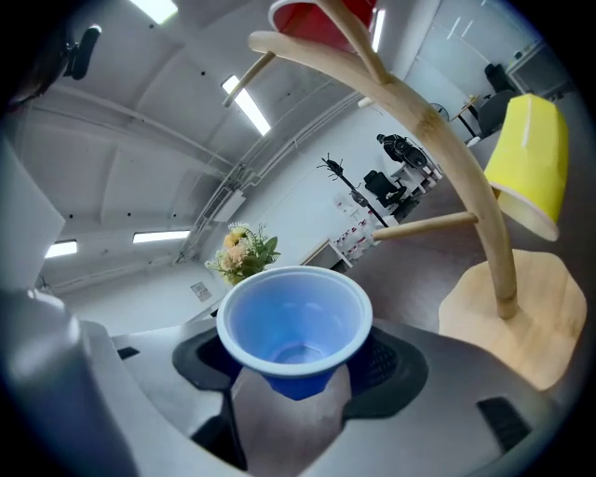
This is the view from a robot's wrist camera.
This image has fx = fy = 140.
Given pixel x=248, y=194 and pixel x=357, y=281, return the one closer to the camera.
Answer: pixel x=357, y=281
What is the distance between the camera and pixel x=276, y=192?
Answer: 332 centimeters
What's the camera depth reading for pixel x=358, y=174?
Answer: 285 centimeters
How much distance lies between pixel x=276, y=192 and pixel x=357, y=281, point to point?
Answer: 332 centimeters
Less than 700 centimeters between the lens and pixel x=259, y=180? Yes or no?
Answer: yes
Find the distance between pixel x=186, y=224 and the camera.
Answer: 296 centimeters
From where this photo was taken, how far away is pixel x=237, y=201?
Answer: 312 centimeters
